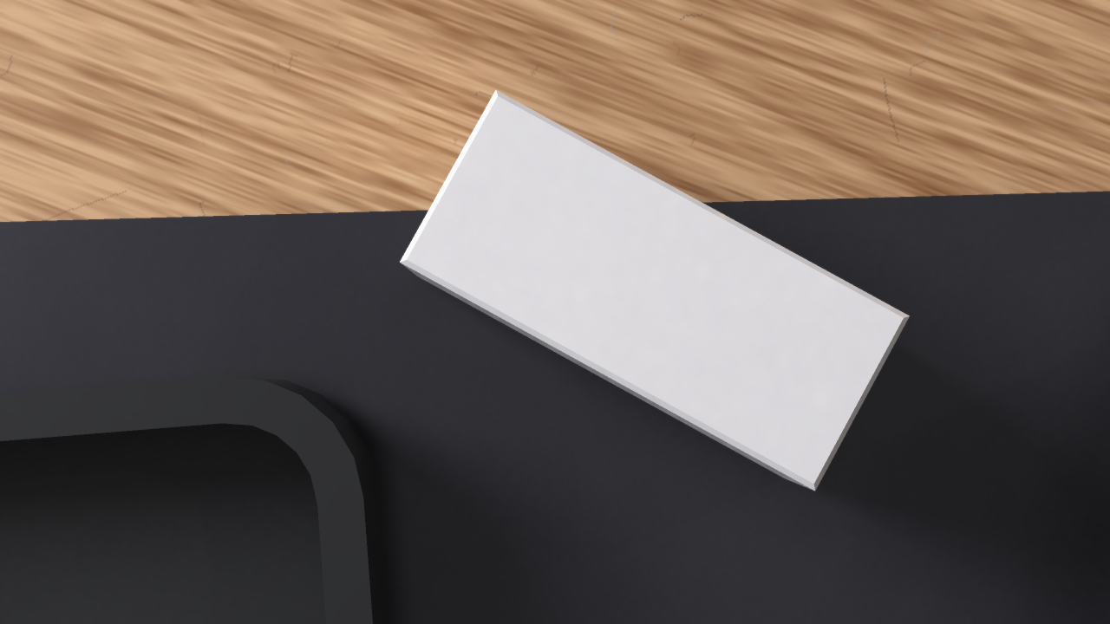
The actual length of the box @ (654, 291) is close to 6.9cm.
The box @ (654, 291) is roughly 2.9cm across.
